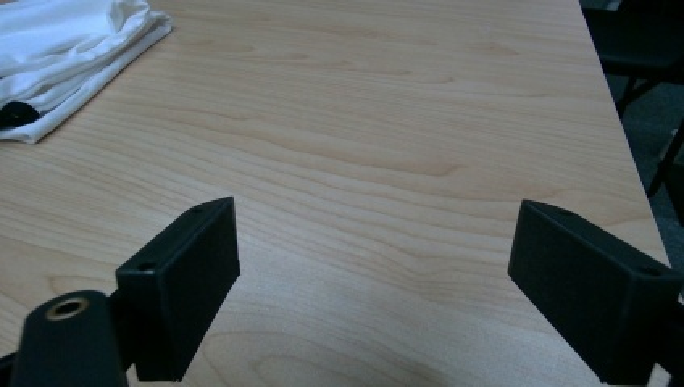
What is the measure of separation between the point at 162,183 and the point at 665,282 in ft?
0.648

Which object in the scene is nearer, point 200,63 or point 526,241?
point 526,241

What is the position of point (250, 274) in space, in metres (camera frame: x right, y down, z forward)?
(-0.038, 0.034, 0.147)

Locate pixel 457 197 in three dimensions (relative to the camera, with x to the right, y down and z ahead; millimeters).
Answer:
(58, 2, 177)

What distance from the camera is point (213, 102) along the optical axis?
0.240 metres

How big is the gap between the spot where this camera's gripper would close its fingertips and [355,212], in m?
0.058

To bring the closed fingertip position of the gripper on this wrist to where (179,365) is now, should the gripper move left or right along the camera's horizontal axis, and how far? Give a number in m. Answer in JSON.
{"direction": "left", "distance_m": 0.041}

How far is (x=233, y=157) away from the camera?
19.9 cm

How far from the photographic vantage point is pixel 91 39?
0.866ft

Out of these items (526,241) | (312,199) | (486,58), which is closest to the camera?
(526,241)

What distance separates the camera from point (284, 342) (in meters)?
0.127

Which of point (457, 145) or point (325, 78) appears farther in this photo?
point (325, 78)

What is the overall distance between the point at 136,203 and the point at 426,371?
0.503 ft

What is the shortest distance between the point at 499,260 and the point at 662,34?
1234 mm

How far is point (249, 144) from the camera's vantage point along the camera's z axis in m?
0.207

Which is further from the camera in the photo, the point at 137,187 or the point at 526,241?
the point at 137,187

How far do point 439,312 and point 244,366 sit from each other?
74mm

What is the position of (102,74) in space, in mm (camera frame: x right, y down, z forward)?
(-175, -87, 255)

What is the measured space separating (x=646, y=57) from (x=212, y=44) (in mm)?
1058

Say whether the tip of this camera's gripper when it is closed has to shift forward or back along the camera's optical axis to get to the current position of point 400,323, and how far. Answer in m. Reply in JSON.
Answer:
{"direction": "forward", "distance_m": 0.019}

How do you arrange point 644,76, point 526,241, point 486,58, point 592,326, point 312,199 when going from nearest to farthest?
1. point 592,326
2. point 526,241
3. point 312,199
4. point 486,58
5. point 644,76

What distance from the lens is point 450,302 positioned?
5.41 inches

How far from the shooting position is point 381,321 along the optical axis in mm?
132

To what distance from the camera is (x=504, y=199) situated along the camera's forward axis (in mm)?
175

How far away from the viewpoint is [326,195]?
17.8cm

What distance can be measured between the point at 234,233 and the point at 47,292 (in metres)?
0.103

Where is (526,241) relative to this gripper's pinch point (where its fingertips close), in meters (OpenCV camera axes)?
(0.040, 0.006, -0.020)
